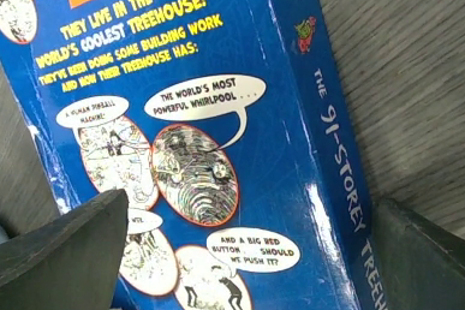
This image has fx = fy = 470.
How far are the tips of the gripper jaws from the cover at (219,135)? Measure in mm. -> The gap is 24 mm.
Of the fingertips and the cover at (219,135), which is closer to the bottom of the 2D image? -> The fingertips are closer to the bottom edge than the cover at (219,135).
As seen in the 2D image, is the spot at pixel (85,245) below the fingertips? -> Yes.
